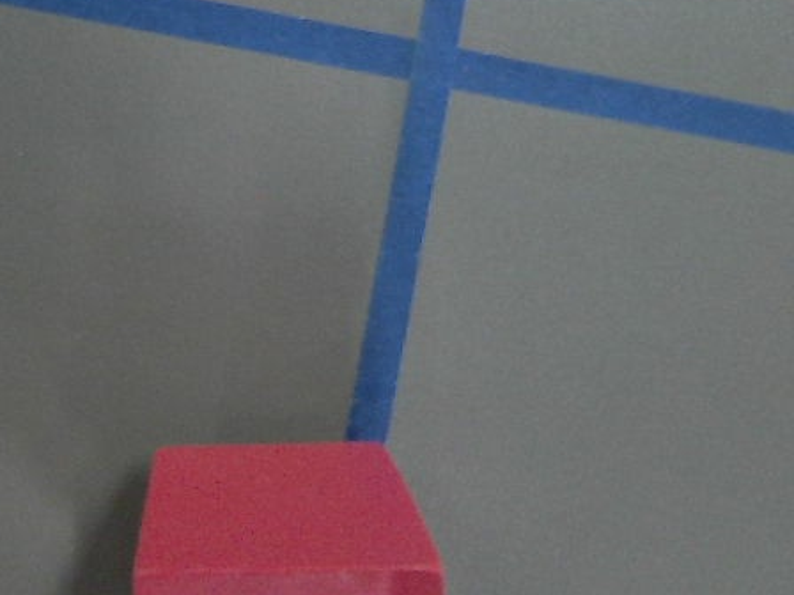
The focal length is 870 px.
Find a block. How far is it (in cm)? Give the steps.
Position in the image: (259, 535)
Opposite edges: (140, 533), (429, 533)
Span in the image = 429 - 140 = 289 px
True span ≈ 5.2 cm
Distance = focal length · true span / span in the image = 870 · 5.2 / 289 = 15.7 cm
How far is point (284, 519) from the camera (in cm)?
16.0
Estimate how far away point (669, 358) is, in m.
0.210
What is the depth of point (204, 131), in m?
0.206
